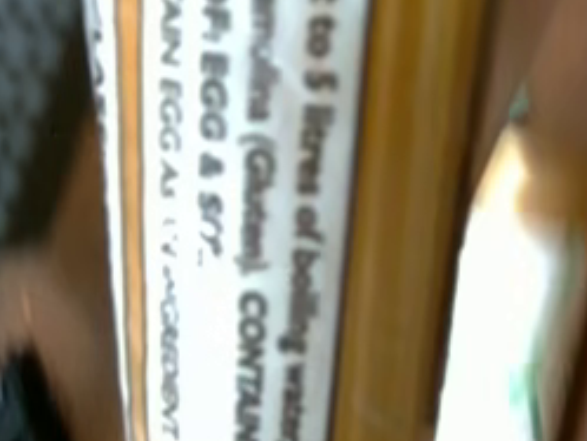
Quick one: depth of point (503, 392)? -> approximately 25.8 centimeters
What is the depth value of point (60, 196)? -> approximately 61.0 centimeters
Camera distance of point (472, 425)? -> approximately 26.7 centimeters
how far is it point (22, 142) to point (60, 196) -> approximately 6.9 centimeters
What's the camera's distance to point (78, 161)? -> approximately 58.4 centimeters
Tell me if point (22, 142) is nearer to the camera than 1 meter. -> yes
